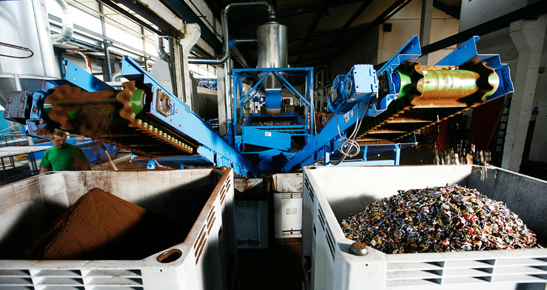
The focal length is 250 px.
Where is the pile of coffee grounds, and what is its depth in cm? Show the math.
Location: (106, 232)
Opposite edges: (26, 251), (188, 228)
Span in the image = √((188 - 26)² + (251 - 228)²) = 164 px
Actual span ≈ 92.0 cm
Distance from the camera = focal length · actual span / span in the image = 250 · 92.0 / 164 = 140.2 cm
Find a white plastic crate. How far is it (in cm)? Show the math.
Location: (251, 213)
Opposite edges: (249, 178), (253, 248)
Span in the image = √((253 - 249)² + (248 - 178)²) = 70 px
Actual span ≈ 72.2 cm
Distance from the camera = focal length · actual span / span in the image = 250 · 72.2 / 70 = 257.9 cm
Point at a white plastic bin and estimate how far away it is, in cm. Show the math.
Location: (287, 205)
Opposite edges: (287, 173), (288, 238)
Span in the image = √((288 - 287)² + (238 - 173)²) = 65 px
Actual span ≈ 68.3 cm
Distance from the camera = focal length · actual span / span in the image = 250 · 68.3 / 65 = 262.7 cm
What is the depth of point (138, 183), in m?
1.88
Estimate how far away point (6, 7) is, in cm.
300.9
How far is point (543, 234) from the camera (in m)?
1.49
